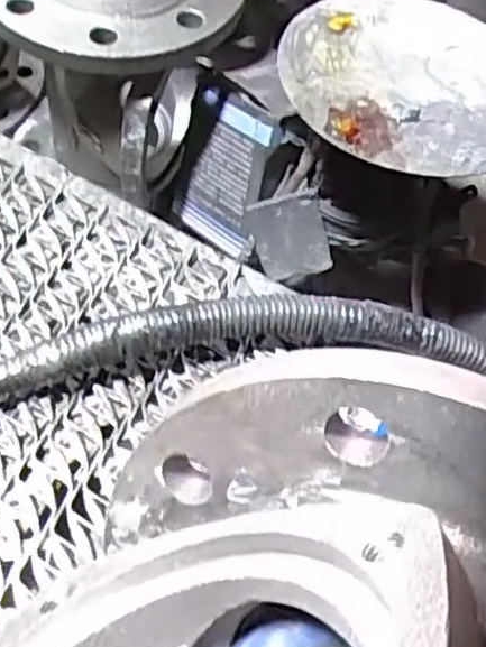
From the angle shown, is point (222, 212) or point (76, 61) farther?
point (222, 212)

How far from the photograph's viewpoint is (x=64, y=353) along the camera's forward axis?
14.25 inches

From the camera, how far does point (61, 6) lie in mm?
482

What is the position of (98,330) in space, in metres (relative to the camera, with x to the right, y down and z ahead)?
(-0.070, 0.003, 0.367)

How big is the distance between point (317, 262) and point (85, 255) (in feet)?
0.667

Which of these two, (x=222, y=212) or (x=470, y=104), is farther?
(x=222, y=212)

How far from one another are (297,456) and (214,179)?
15.84 inches

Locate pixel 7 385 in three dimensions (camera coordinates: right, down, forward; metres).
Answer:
(-0.112, 0.029, 0.361)

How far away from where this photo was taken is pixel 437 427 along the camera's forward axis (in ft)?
0.668

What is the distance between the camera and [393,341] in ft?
1.293

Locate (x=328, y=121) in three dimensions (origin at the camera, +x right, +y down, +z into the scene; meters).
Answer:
(0.050, -0.119, 0.437)

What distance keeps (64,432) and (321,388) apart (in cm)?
19.6

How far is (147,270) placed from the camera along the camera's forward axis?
421mm

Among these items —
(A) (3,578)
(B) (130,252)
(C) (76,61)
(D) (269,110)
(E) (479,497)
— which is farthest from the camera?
(D) (269,110)

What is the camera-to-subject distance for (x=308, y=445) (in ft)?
0.727

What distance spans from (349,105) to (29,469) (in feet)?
0.898

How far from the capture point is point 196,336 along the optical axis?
378 millimetres

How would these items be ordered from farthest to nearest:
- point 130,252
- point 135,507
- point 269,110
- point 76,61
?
point 269,110
point 76,61
point 130,252
point 135,507

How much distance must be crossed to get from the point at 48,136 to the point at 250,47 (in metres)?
0.203

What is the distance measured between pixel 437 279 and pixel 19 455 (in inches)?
15.73

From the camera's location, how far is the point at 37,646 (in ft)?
0.727

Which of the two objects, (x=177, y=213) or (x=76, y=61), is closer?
(x=76, y=61)

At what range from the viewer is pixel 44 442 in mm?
367
